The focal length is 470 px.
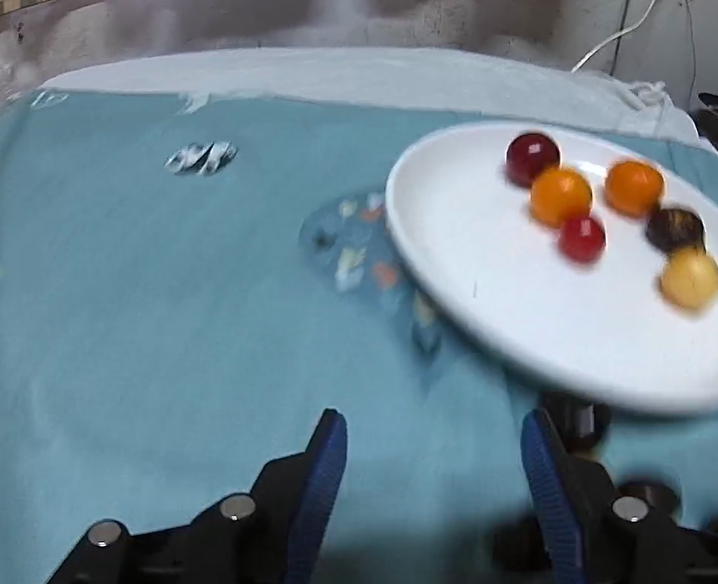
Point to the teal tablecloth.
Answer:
(91, 313)

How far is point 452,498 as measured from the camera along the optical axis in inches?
6.21

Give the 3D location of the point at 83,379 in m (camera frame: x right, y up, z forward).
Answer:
(-0.130, -0.039, 0.186)

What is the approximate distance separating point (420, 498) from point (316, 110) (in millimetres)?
339

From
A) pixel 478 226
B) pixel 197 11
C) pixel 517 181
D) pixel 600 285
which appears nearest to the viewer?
pixel 600 285

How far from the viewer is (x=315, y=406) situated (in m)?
0.18

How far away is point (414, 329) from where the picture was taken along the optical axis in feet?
0.69

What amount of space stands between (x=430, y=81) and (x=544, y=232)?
0.906 ft

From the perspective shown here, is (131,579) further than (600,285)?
No

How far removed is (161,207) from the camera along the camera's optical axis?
0.28 m

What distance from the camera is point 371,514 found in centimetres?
15.3

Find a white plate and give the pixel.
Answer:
(508, 335)

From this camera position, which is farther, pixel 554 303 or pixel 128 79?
pixel 128 79

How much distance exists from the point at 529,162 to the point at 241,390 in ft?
0.76

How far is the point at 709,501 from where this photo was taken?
14.6 cm

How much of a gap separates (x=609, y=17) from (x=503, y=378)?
3.673ft

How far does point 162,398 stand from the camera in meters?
0.18

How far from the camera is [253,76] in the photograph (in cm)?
46.1

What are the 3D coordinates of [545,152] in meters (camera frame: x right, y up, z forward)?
(0.124, 0.096, 0.287)
